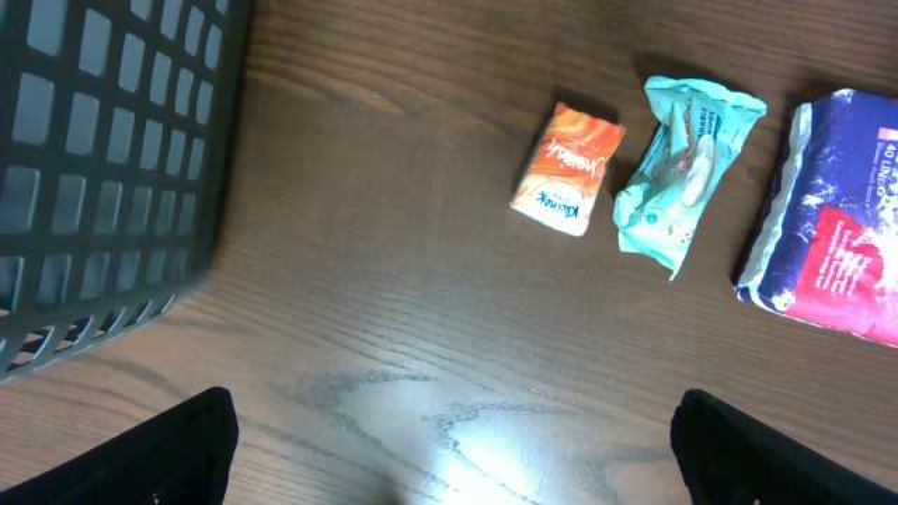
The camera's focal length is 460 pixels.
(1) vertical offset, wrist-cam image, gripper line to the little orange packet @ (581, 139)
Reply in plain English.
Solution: Around 0.011 metres up, I think.
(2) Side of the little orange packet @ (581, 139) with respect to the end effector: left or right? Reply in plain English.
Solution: Right, no doubt.
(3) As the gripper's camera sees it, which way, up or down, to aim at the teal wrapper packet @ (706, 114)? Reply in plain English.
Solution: Shift up, then it points at the teal wrapper packet @ (706, 114).
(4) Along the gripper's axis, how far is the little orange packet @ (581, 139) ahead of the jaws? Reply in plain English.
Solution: Looks like 0.215 metres.
